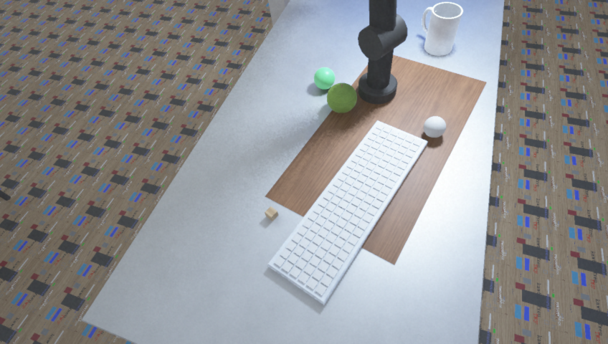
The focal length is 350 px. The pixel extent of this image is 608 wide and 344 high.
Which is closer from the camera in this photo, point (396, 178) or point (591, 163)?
point (396, 178)

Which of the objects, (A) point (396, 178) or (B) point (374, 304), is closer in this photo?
(B) point (374, 304)

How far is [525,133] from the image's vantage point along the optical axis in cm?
181.6

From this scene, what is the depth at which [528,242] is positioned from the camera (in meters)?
1.492

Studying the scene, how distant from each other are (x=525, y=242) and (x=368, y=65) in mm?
1155

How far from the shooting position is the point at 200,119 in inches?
82.56

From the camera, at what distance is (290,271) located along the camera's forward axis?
0.662 meters

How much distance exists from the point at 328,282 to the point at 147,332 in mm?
340

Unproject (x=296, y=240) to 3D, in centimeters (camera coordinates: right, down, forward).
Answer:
(-1.5, 13.5, 69.4)

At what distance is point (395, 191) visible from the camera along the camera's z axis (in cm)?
74.1

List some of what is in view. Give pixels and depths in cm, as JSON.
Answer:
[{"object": "keyboard", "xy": [347, 211], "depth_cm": 72.3}, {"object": "ball", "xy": [434, 127], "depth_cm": 79.1}, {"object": "block", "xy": [271, 213], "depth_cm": 73.1}]

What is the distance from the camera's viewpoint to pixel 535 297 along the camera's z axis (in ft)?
4.481

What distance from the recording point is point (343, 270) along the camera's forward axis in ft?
2.145

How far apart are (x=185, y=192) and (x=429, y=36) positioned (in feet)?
2.511

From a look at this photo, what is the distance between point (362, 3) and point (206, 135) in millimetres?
706

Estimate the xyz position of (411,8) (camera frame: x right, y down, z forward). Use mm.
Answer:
(349, -529, 1137)

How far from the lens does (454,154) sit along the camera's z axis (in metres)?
0.797

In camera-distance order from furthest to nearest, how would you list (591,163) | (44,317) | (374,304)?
(591,163) > (44,317) > (374,304)
